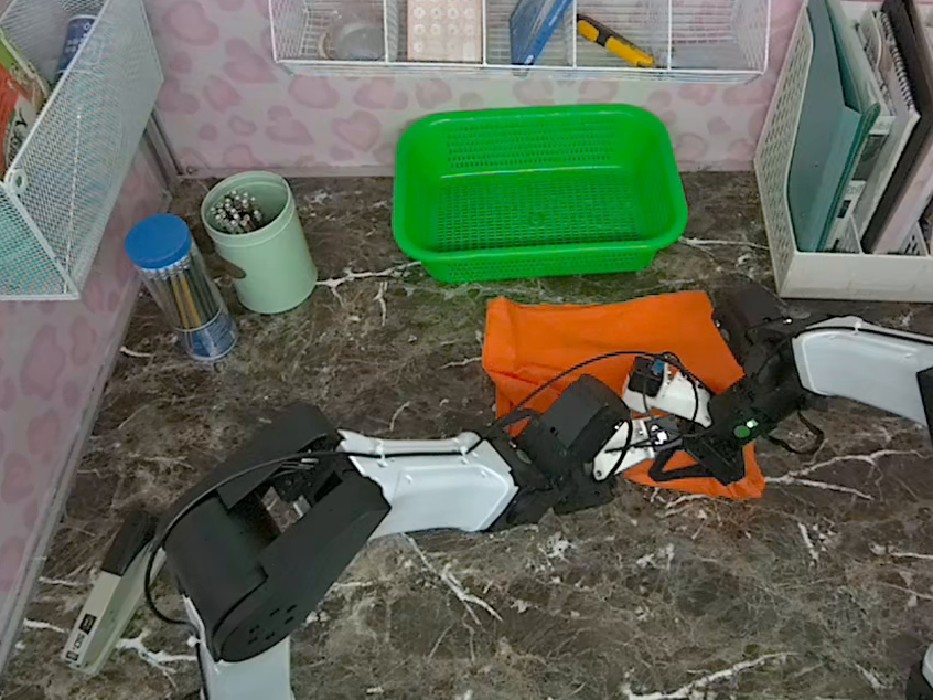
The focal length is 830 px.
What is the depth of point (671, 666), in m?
0.806
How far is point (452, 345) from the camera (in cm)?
104.2
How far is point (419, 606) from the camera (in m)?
0.843
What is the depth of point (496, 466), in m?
0.647
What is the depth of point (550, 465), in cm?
72.2
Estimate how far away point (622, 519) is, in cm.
89.9
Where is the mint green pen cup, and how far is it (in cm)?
(254, 212), 95.4 cm
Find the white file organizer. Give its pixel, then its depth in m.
(860, 148), 0.883 m
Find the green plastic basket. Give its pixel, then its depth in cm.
(496, 192), 120.8 cm
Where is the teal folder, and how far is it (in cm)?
(836, 127), 88.2 cm
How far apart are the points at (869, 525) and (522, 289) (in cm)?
49.2
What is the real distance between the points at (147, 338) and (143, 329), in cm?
1.7
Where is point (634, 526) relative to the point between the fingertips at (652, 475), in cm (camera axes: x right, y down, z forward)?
-2.1, 5.1, -1.4
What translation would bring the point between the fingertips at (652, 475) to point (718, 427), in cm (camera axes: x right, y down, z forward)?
5.5, -6.9, -7.3
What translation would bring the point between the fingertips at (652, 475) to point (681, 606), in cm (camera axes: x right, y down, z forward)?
1.9, 11.5, -6.6
